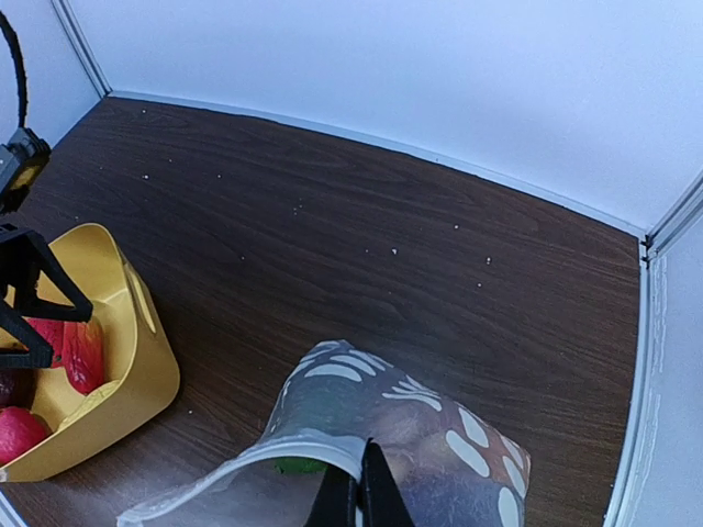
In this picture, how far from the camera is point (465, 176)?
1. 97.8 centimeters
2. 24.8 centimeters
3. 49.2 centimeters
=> 3
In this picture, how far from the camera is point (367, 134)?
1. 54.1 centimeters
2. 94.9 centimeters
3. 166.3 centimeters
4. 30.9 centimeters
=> 1
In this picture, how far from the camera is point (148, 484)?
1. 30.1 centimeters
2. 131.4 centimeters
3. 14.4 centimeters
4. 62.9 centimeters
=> 1
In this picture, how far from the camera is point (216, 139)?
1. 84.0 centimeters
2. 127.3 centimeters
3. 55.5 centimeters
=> 3
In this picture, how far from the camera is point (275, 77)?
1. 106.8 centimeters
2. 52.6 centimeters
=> 2
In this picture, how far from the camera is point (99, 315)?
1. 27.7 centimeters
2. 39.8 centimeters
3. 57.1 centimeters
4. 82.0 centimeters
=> 2
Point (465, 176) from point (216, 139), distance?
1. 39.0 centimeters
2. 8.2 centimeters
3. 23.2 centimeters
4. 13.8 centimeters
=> 1
